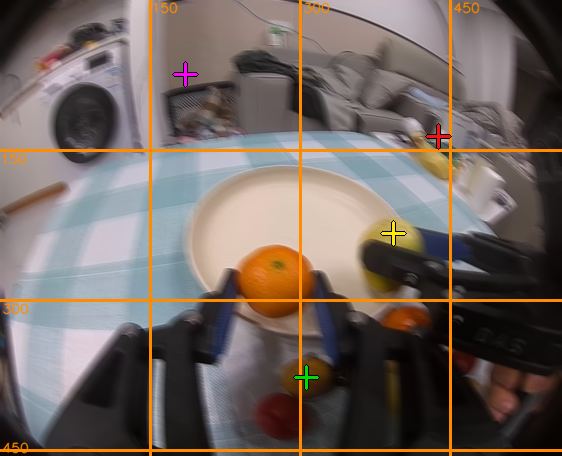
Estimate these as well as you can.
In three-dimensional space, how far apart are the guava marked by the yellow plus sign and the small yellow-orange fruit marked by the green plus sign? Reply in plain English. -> Straight-line distance, the guava marked by the yellow plus sign to the small yellow-orange fruit marked by the green plus sign: 9.9 cm.
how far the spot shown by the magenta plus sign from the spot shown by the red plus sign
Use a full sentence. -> The vector from the spot shown by the magenta plus sign to the spot shown by the red plus sign has a length of 160.0 cm.
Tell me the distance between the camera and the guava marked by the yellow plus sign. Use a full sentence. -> The guava marked by the yellow plus sign has a depth from the camera of 12.0 cm.
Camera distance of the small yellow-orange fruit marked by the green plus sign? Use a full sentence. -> The camera's distance to the small yellow-orange fruit marked by the green plus sign comes out to 9.2 cm.
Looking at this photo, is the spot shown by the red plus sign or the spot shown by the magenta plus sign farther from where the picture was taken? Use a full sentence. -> Out of the spot shown by the red plus sign and the spot shown by the magenta plus sign, the one further from the camera is the spot shown by the magenta plus sign.
